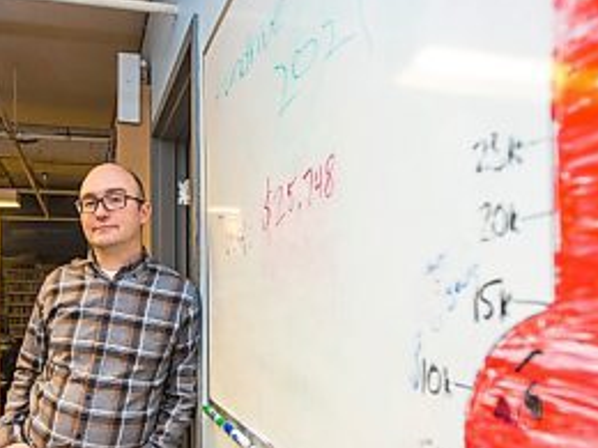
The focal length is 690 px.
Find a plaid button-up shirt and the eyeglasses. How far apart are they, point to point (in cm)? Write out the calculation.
Plaid button-up shirt: at (104, 375), depth ≈ 156.6 cm
Eyeglasses: at (106, 201), depth ≈ 164.9 cm
Gap in the image plane ≈ 40.7 cm
Depth gap = 164.9 − 156.6 = 8.3 cm
Total distance = √(gap in the image plane² + depth gap²) = √(40.7² + 8.3²) = 41.5 cm
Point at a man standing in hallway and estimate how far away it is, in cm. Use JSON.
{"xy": [97, 430], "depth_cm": 155.3}
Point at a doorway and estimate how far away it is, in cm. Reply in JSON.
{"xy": [185, 263], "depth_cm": 246.7}
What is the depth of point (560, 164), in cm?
64.1
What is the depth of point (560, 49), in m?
0.637
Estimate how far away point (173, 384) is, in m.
1.652
